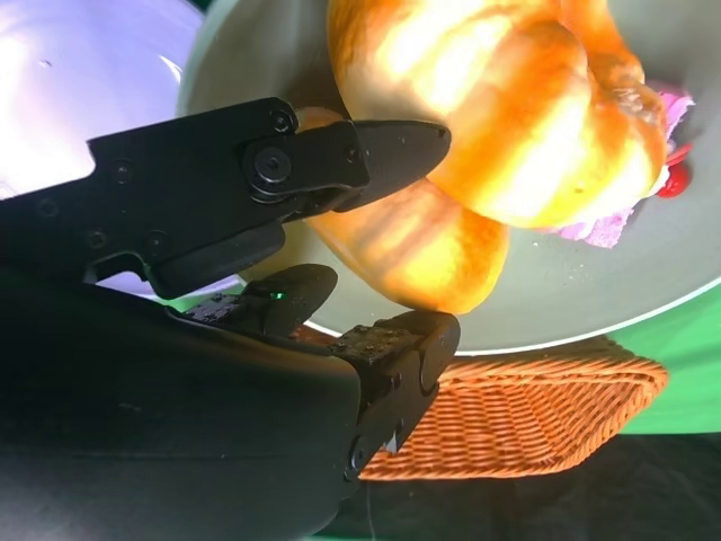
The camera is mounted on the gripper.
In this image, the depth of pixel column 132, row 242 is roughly 6.9 cm.
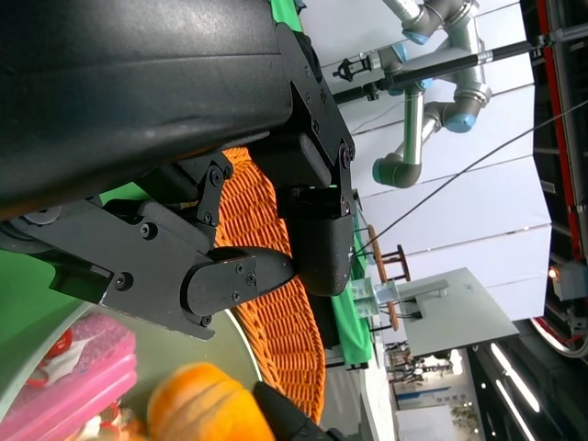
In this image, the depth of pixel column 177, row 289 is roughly 9.8 cm.
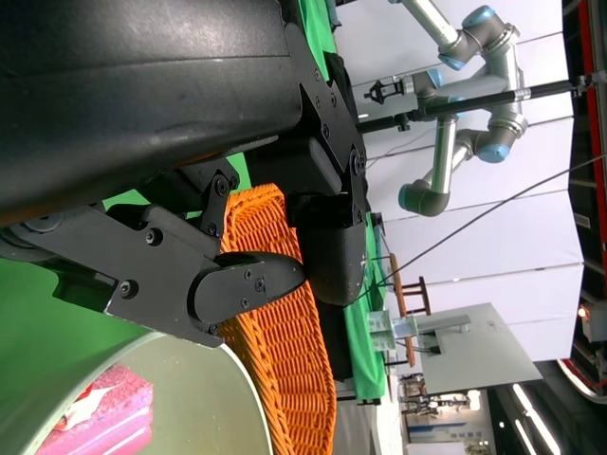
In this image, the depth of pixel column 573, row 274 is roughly 183.8 cm.
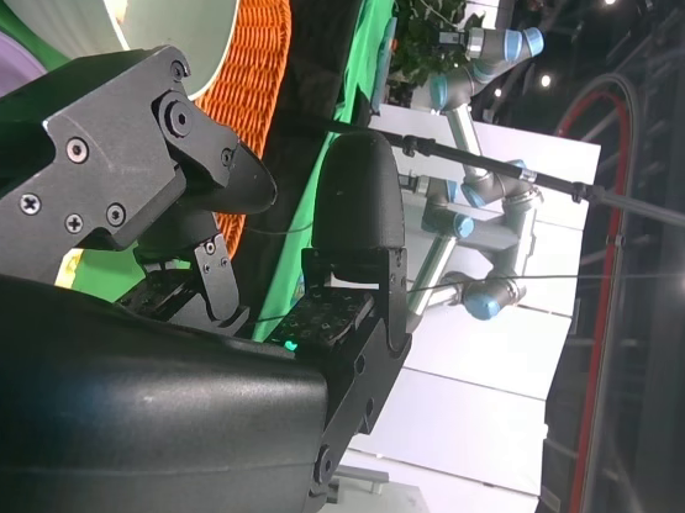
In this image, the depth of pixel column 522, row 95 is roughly 514.3 cm.
